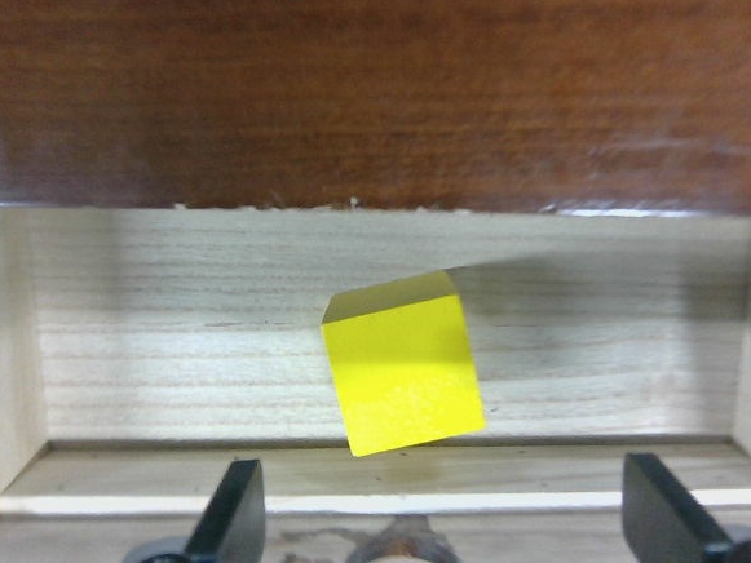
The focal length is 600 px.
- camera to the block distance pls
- 21.5cm
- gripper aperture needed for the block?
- 5.0cm
